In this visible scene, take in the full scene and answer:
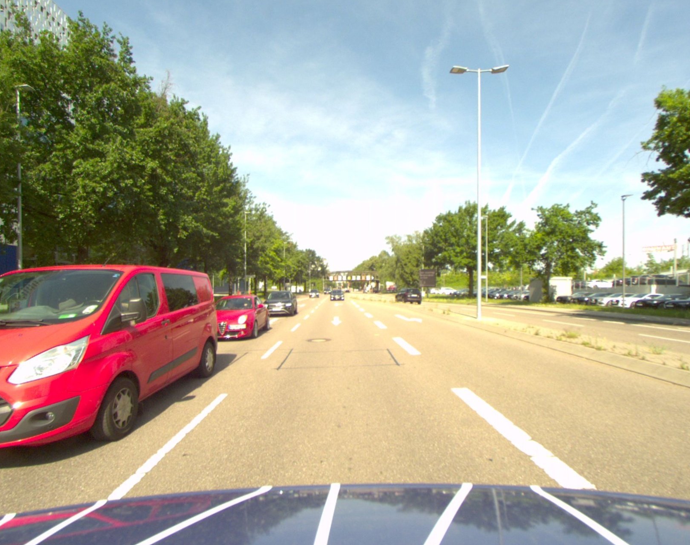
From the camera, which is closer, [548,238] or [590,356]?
[590,356]

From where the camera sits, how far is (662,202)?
17976 mm

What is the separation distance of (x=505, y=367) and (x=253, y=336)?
7.62 meters

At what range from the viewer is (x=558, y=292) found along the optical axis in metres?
39.7

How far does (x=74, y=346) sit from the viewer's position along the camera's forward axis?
3.66m

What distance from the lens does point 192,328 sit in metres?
6.23

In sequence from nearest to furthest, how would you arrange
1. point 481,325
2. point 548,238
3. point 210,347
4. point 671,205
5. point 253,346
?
point 210,347
point 253,346
point 481,325
point 671,205
point 548,238

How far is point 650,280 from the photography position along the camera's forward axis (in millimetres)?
48392

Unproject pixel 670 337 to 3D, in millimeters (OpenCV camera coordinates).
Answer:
(10975, 2214, 13405)

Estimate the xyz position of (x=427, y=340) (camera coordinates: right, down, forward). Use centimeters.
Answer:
(248, 207, 1179)

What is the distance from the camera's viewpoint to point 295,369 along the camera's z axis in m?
8.11

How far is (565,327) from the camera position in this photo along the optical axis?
16038mm

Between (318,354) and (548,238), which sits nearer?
(318,354)

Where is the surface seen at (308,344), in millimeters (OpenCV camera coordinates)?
(-1147, 2208, 11807)

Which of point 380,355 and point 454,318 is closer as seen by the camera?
point 380,355

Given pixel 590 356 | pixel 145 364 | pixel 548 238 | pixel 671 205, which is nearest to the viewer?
pixel 145 364

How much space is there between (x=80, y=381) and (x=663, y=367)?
8572 mm

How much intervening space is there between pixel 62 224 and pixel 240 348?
17140 millimetres

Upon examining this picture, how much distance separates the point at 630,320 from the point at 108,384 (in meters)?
23.9

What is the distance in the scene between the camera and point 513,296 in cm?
4928

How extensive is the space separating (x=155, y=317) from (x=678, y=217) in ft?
74.8

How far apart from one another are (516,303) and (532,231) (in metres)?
8.15

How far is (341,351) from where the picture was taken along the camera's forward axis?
1032 centimetres
